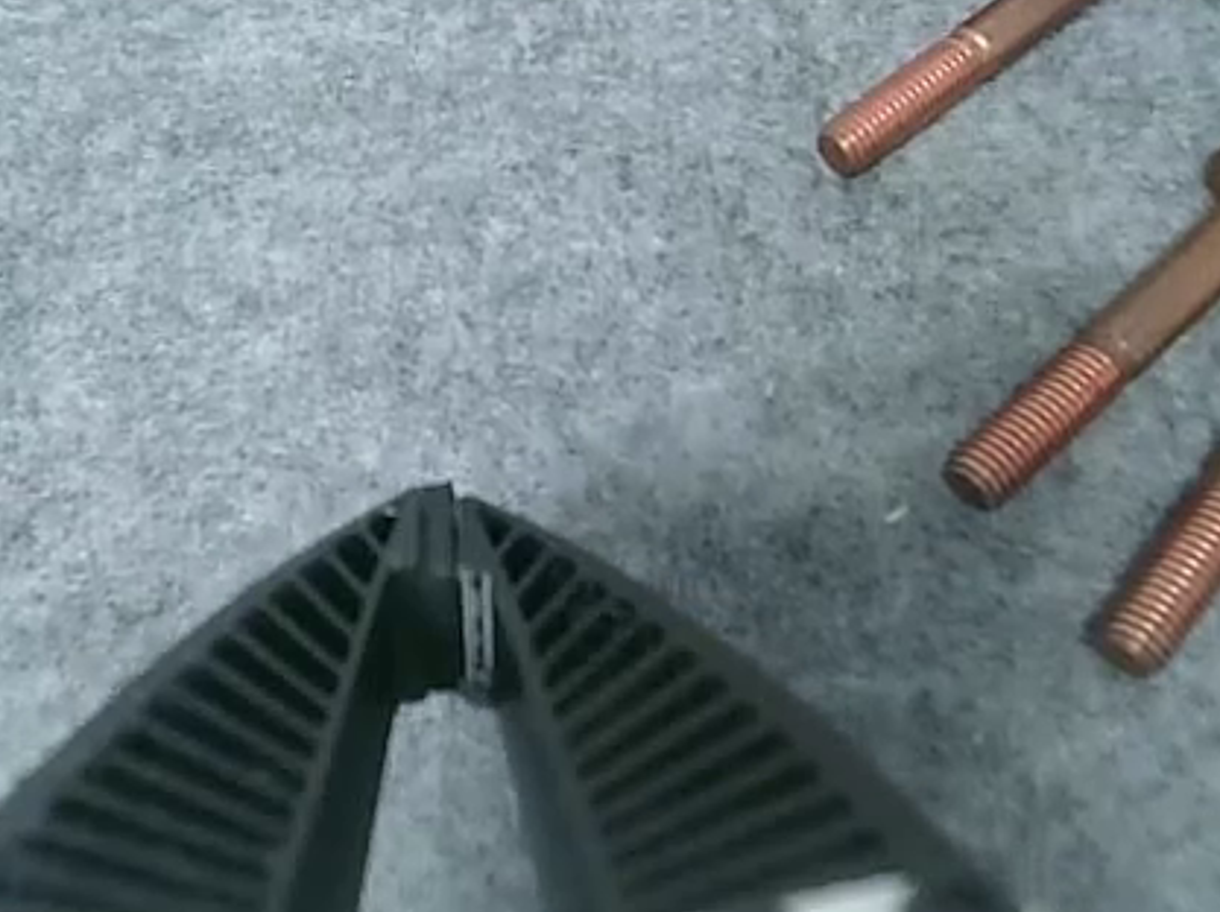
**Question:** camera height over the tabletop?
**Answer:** It's 17.7 cm up.

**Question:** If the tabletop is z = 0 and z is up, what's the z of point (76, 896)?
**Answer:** Its height is 9.0 cm.

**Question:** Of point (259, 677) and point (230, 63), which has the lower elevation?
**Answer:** It's point (230, 63).

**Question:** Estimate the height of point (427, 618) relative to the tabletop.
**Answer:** Its height is 6.1 cm.

